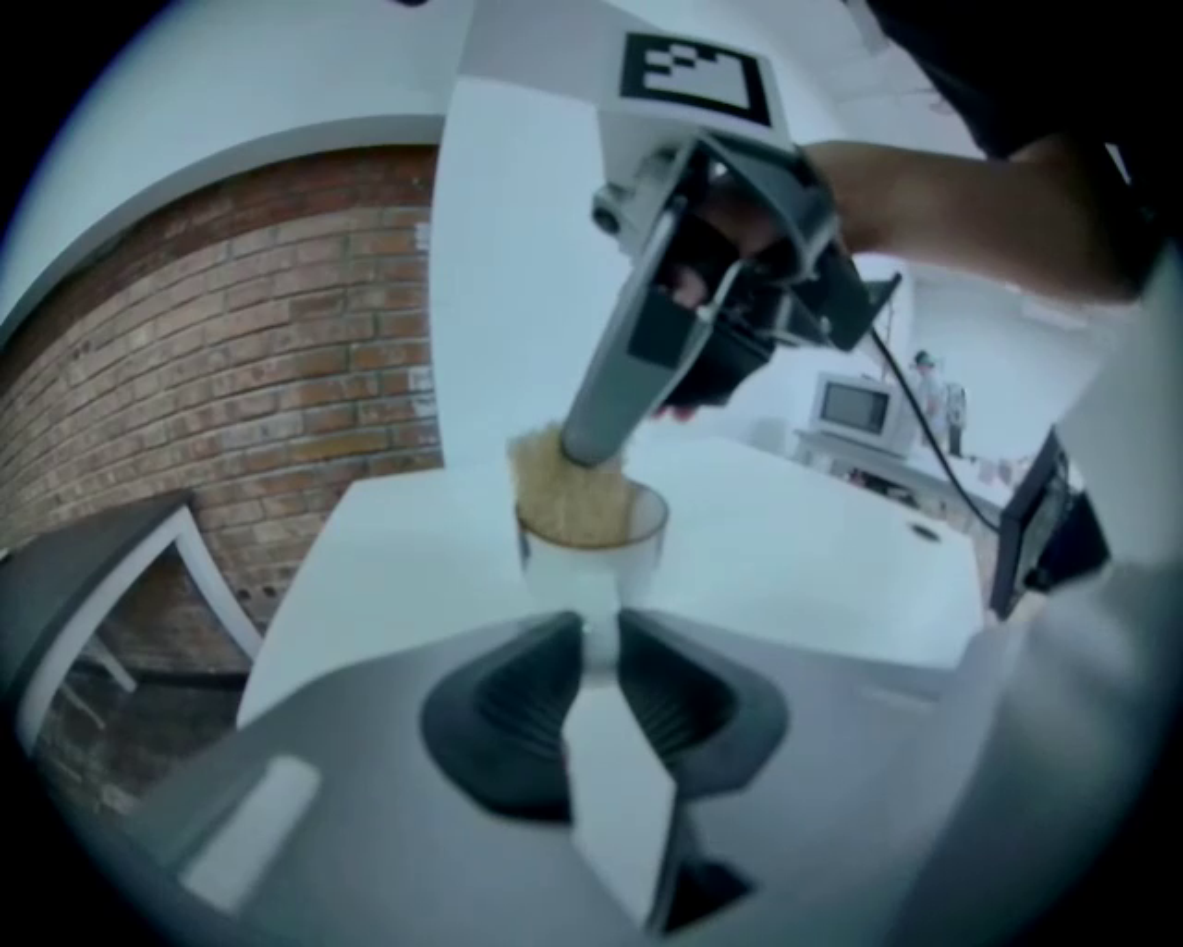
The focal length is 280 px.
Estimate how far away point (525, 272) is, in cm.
37.6
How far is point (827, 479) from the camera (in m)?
0.435
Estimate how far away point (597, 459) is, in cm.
11.9
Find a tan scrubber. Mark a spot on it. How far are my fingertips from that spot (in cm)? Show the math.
Where the fingertips would meet: pixel (612, 599), depth: about 11.0 cm
Tan scrubber: pixel (573, 504), depth: about 12.8 cm
Ahead = object depth - fingertip depth = 12.8 - 11.0 = 1.8 cm
Right of the fingertips: about -1.7 cm
Down from the fingertips: about -3.8 cm
Distance = sqrt(ahead^2 + right^2 + down^2) = sqrt(1.8^2 + (-1.7)^2 + (-3.8)^2) = 4.5 cm
